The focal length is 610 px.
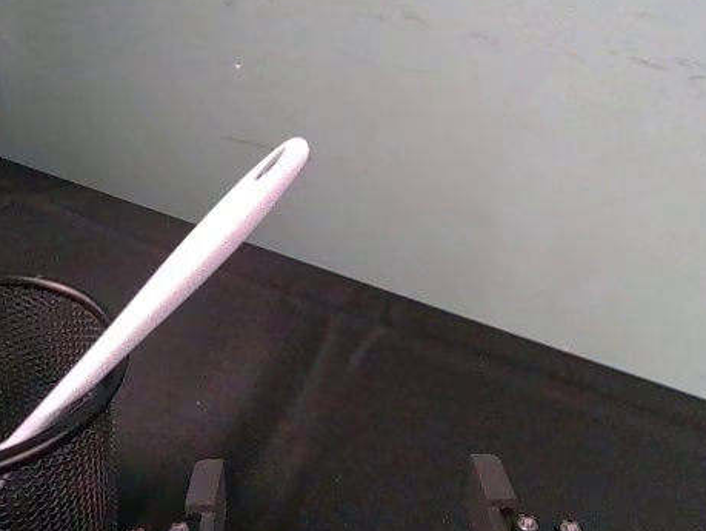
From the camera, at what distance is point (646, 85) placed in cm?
60.2

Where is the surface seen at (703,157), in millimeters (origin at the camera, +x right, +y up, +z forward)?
(343, 106, 617)

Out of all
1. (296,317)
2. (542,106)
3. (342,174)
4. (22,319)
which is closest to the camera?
(22,319)

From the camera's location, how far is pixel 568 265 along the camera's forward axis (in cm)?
71.0

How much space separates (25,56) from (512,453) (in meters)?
0.833

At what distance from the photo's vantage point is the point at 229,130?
76.4cm

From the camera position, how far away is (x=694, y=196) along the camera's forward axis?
2.089ft

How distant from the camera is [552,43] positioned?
23.94 inches

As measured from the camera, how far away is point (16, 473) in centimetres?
14.8

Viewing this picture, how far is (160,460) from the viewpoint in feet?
0.934

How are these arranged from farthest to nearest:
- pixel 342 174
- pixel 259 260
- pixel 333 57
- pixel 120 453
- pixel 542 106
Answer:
pixel 342 174 > pixel 333 57 > pixel 542 106 > pixel 259 260 > pixel 120 453

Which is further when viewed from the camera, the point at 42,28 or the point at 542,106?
the point at 42,28

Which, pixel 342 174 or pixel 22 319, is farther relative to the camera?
pixel 342 174

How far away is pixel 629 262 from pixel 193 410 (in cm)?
54.6

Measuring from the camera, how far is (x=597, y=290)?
2.341 ft

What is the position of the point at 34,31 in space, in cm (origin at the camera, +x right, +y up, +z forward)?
(-43.7, 32.2, 78.9)

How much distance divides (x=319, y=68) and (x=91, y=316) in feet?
1.796

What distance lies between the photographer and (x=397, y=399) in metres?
0.342

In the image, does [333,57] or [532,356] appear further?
[333,57]

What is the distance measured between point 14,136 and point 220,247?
893 millimetres

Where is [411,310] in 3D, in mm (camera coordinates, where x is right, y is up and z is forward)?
(38, -29, 407)

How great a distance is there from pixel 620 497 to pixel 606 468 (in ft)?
0.057

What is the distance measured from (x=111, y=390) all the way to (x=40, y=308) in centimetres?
5.7
